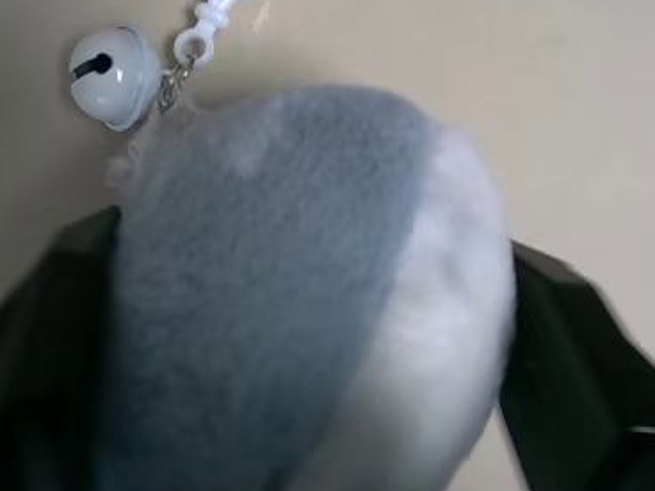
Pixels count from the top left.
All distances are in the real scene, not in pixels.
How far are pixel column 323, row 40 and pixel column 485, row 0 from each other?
About 4.1 cm
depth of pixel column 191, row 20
About 16.0 cm
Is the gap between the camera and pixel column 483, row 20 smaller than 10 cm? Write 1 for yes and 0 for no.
0
